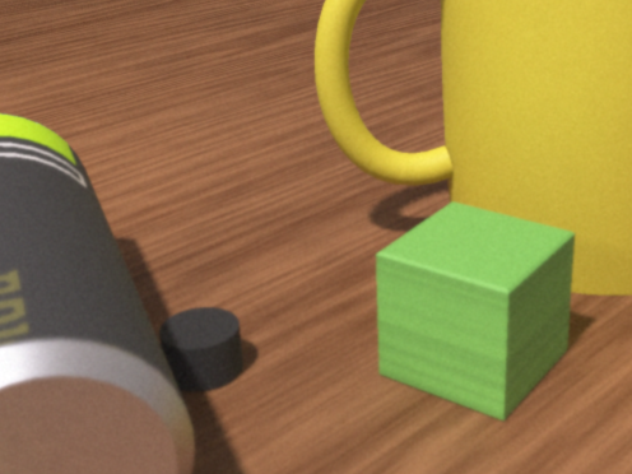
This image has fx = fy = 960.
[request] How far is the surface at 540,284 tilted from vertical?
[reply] Roughly 0°
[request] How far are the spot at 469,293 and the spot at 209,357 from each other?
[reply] Roughly 0.065 meters
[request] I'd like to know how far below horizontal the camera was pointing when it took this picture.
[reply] Roughly 26°
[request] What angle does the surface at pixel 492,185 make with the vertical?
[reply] Roughly 4°
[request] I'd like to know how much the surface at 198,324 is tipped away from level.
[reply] Roughly 0°
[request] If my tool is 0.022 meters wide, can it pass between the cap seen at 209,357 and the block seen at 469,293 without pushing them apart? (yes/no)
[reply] Yes
